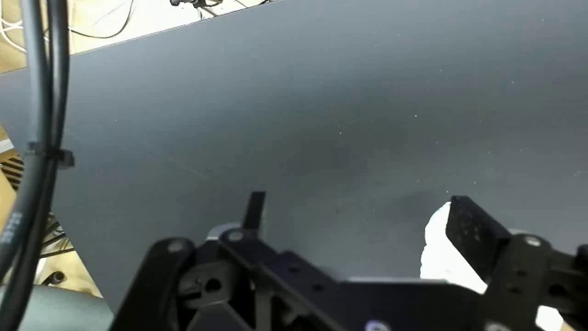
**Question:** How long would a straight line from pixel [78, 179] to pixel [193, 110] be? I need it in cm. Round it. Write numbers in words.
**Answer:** Twenty-seven centimetres.

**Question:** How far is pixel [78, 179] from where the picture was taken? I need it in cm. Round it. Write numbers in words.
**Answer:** Sixty-two centimetres.

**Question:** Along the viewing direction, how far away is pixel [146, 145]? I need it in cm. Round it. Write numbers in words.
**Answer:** Fifty-eight centimetres.

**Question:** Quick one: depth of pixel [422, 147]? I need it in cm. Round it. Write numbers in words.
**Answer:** Fifty-five centimetres.

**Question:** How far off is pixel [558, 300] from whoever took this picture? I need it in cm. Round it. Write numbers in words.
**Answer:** Eleven centimetres.

